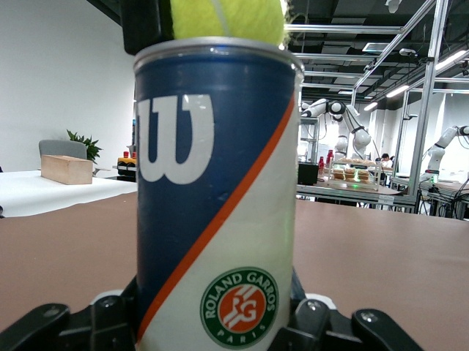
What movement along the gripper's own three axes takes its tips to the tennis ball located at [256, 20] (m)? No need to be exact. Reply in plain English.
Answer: 0.02 m to the right, 0.12 m up and 0.06 m back to reach the tennis ball.
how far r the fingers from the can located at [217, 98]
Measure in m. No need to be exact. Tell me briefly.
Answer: 0.12 m.
